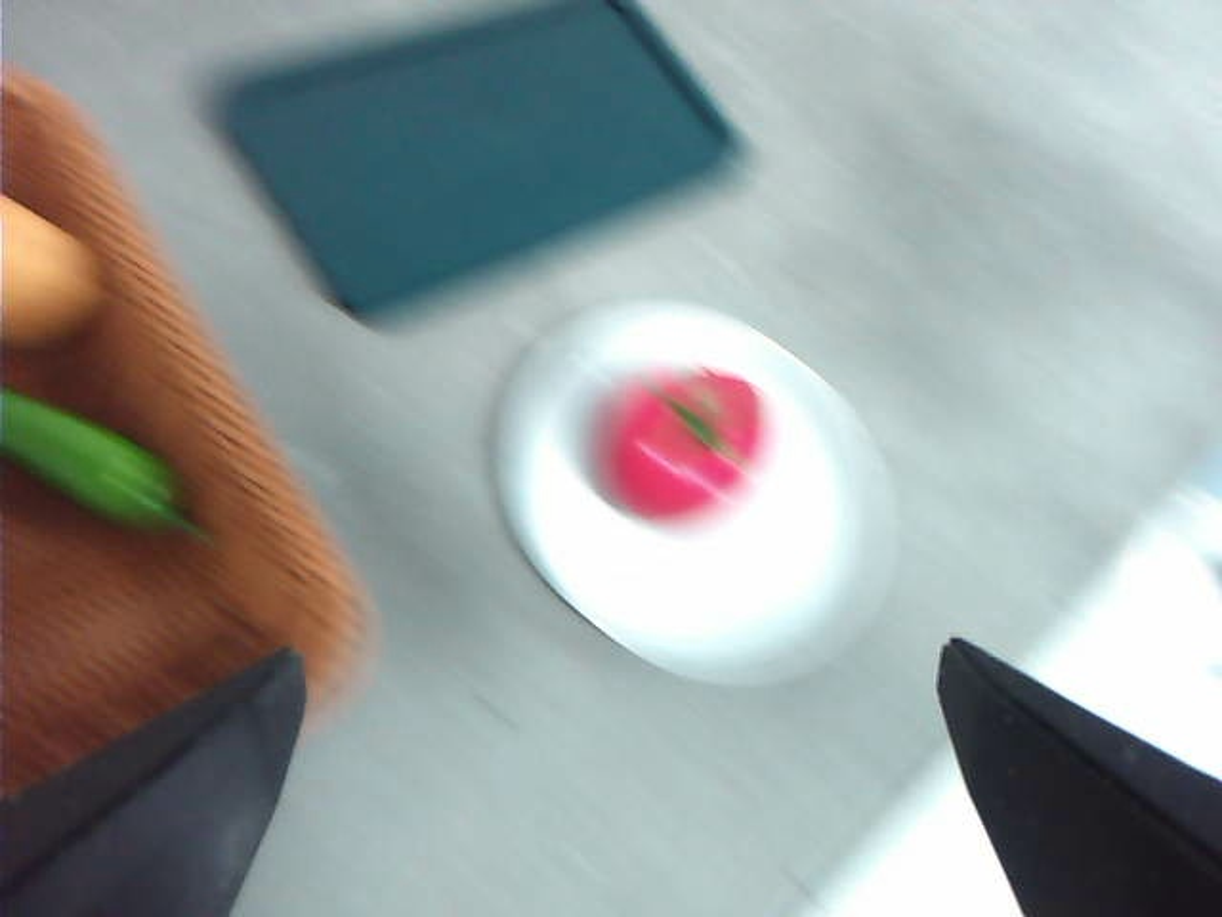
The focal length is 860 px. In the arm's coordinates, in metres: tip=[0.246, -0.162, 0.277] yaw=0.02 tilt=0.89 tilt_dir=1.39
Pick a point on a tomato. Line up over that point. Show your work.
Tomato: pixel (682, 446)
Spot straight below the gripper: (472, 846)
Error right in the image ≈ 0.072 m
Error up in the image ≈ 0.158 m
Image right, in the arm's axes = (cos(yaw), sin(yaw)) = (cos(0.02), sin(0.02)) = (1.000, 0.020)
Image up, in the arm's axes = (-sin(yaw), cos(yaw)) = (-0.020, 1.000)
Move = error right × image right + error up × image up = 0.072 × (1.000, 0.020) + 0.158 × (-0.020, 1.000) = (0.069, 0.159) m
Goal = tip + move = (0.246, -0.162) + (0.069, 0.159) = (0.315, -0.003) m
Length of the move = √(0.069² + 0.159²) = 0.173 m
Lined up to begin with (within 0.02 m)? 0.173 ≥ 0.02, so no
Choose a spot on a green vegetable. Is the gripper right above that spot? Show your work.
Green vegetable: pixel (86, 465)
Spot straight below the gripper: (472, 846)
Error right in the image ≈ -0.154 m
Error up in the image ≈ 0.117 m
Image right, in the arm's axes = (cos(yaw), sin(yaw)) = (cos(0.02), sin(0.02)) = (1.000, 0.020)
Image up, in the arm's axes = (-sin(yaw), cos(yaw)) = (-0.020, 1.000)
Move = error right × image right + error up × image up = -0.154 × (1.000, 0.020) + 0.117 × (-0.020, 1.000) = (-0.156, 0.114) m
Goal = tip + move = (0.246, -0.162) + (-0.156, 0.114) = (0.090, -0.048) m
Length of the move = √((-0.156)² + 0.114²) = 0.193 m
Lined up (within 0.02 m)? 0.193 ≥ 0.02, so no
